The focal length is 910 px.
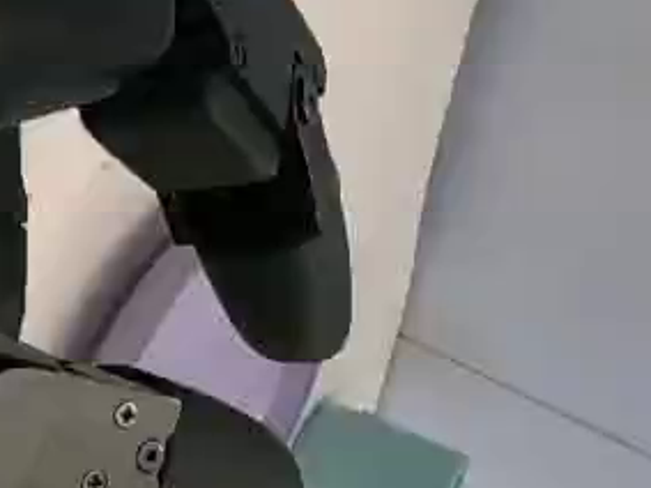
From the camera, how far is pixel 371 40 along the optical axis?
446 millimetres

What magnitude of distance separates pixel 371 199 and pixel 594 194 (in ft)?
0.52

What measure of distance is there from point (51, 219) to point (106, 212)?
0.03m

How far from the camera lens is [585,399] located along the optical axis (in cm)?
66.1

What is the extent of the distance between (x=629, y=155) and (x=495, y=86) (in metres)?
0.09

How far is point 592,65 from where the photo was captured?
0.58 m

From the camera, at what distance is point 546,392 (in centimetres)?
67.4

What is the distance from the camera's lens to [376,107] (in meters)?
0.48

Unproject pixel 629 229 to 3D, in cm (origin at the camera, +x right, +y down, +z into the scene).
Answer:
(18.7, -0.9, 60.1)

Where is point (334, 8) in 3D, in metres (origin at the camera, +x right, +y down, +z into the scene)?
(0.003, -0.100, 0.394)

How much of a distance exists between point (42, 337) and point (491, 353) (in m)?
0.46

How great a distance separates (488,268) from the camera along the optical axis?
664 millimetres

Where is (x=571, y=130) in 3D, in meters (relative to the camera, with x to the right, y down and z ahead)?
(0.151, -0.071, 0.599)

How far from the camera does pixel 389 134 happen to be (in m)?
0.52

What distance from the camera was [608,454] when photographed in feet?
2.18

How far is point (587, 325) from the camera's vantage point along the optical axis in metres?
0.64

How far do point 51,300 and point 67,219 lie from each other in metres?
0.03

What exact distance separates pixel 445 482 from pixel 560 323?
0.16 metres
